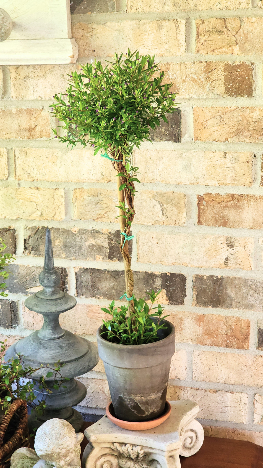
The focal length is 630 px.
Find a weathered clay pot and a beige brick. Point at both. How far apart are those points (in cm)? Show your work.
Weathered clay pot: pixel (139, 375), depth ~ 92.3 cm
Beige brick: pixel (195, 167), depth ~ 106.7 cm
Offset across the image ~ 33.5 cm
Depth offset = 106.7 - 92.3 = 14.4 cm
Straight-line distance = sqrt(offset across the image**2 + depth offset**2) = sqrt(33.5**2 + 14.4**2) = 36.5 cm
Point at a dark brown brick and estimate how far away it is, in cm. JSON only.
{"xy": [118, 284], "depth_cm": 113.5}
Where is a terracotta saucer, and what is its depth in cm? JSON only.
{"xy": [140, 424], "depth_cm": 94.2}
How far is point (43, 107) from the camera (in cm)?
110.4
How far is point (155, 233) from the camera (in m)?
1.103
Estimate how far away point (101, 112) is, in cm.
87.2
